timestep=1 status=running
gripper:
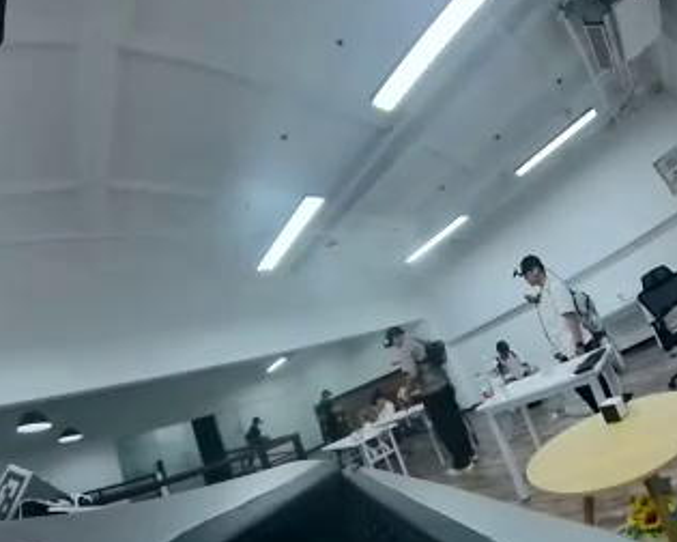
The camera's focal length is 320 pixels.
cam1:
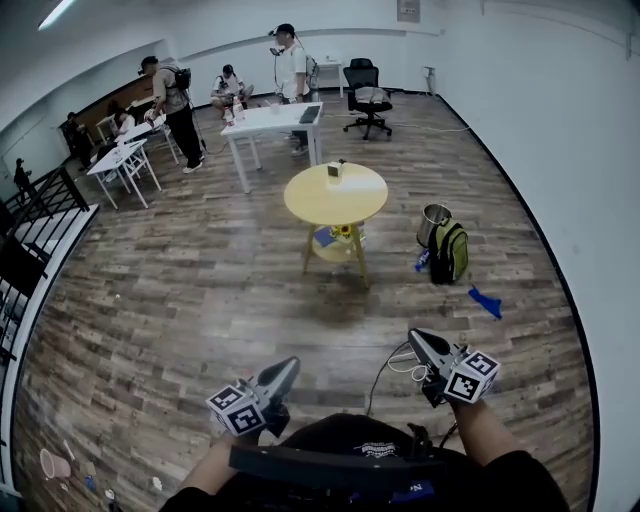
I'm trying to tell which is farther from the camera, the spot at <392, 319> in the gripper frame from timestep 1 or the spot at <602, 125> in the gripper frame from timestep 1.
spot at <392, 319> in the gripper frame from timestep 1
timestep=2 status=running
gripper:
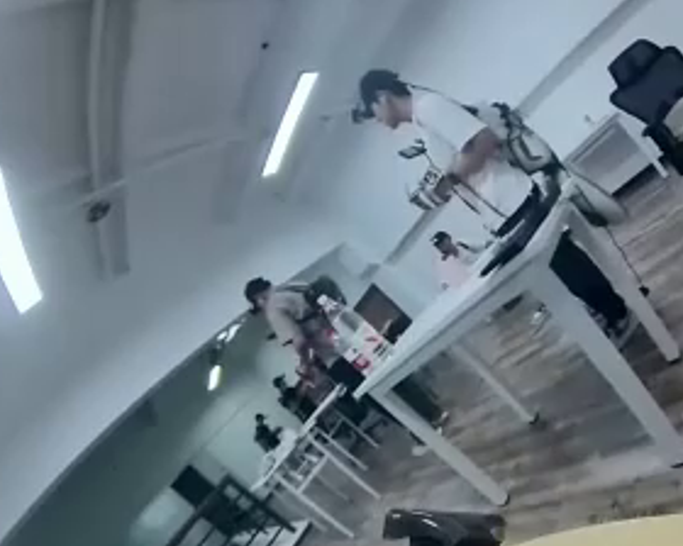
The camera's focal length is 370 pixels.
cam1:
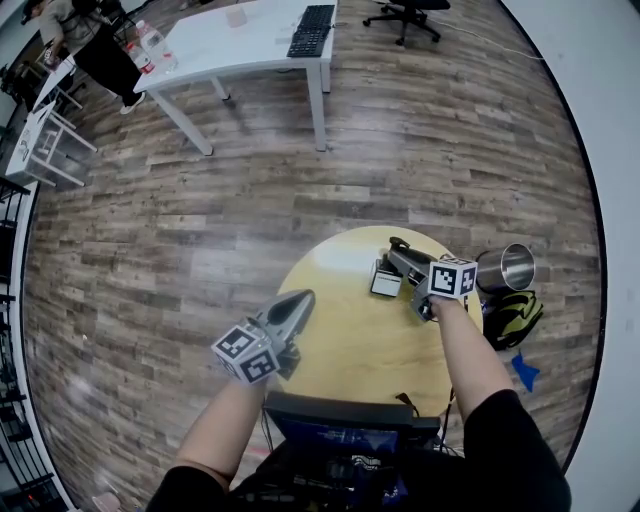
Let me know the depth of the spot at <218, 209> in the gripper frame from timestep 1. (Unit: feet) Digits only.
15.0
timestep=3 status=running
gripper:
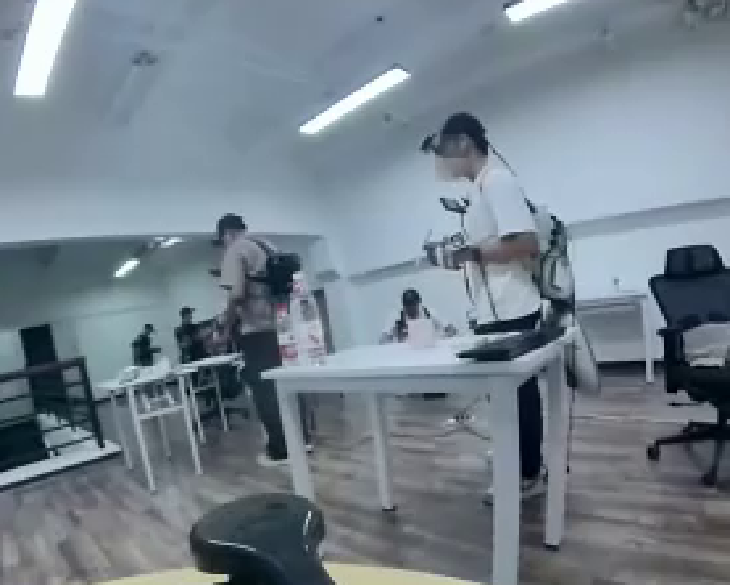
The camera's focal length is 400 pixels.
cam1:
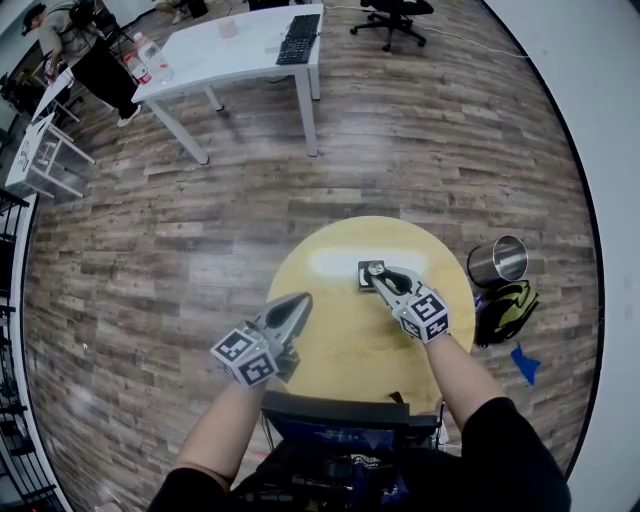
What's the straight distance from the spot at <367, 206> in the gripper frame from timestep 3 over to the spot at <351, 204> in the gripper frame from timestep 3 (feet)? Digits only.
1.0
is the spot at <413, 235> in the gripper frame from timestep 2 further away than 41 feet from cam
no
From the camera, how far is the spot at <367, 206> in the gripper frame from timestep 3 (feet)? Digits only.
21.3
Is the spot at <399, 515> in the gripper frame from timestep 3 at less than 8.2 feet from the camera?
yes
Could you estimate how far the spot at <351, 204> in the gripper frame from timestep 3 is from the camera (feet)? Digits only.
21.8
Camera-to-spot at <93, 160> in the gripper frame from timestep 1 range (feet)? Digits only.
10.2
